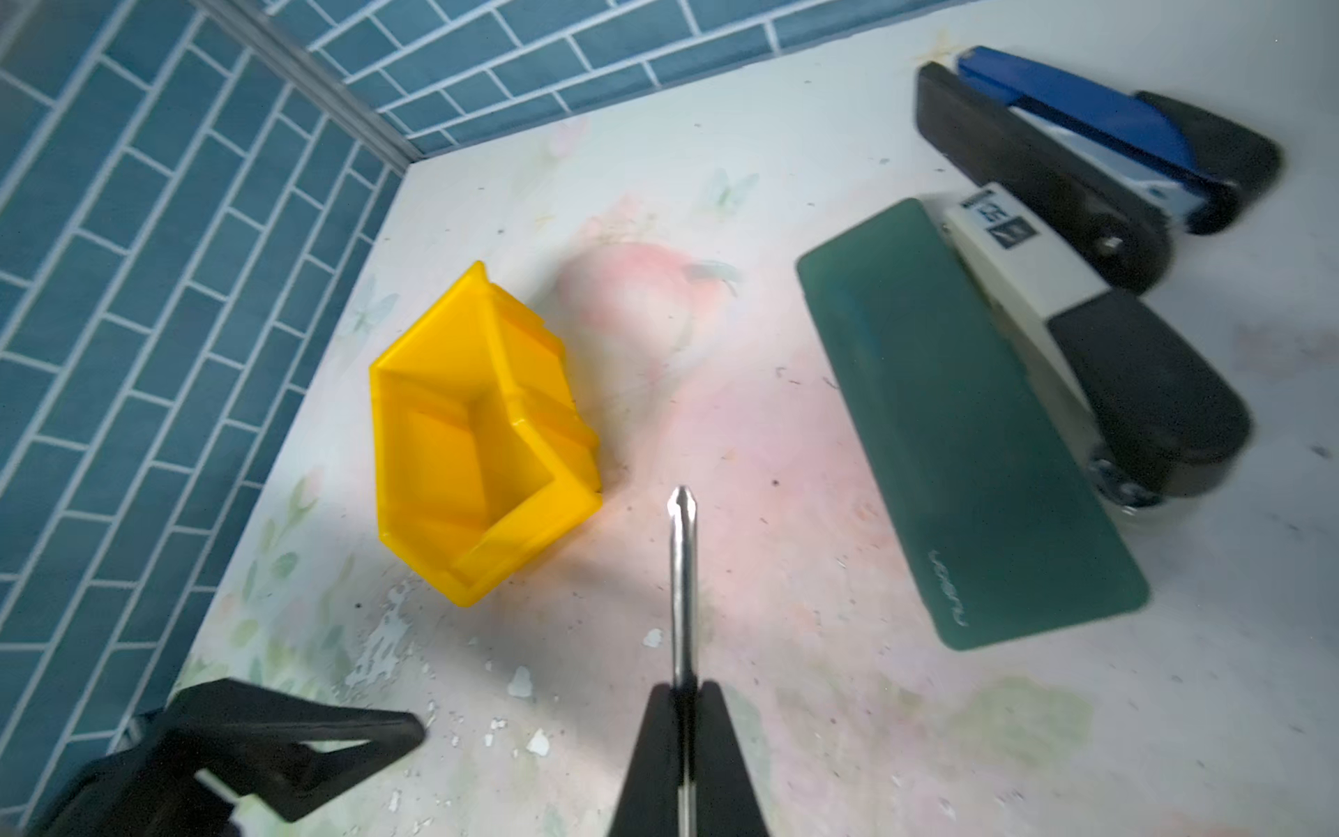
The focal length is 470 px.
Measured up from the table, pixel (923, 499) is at 2.7cm.
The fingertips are 15.5cm off the table.
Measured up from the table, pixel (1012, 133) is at 4.1cm.
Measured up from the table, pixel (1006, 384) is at 2.7cm.
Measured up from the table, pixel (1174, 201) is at 2.5cm.
